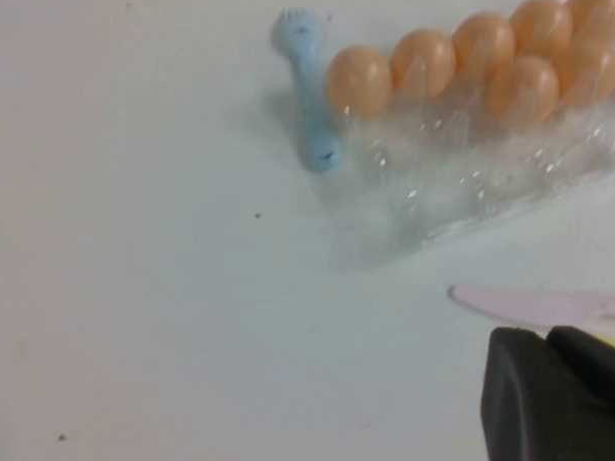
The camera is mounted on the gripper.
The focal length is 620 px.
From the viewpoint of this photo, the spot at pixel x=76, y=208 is 40 centimeters away.
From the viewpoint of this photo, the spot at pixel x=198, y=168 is 41 centimeters away.
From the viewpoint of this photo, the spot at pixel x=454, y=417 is 33 centimeters away.
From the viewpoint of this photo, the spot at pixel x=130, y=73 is 46 centimeters away.
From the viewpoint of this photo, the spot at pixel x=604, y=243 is 38 centimeters away.
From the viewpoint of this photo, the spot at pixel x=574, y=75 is 40 centimeters away.
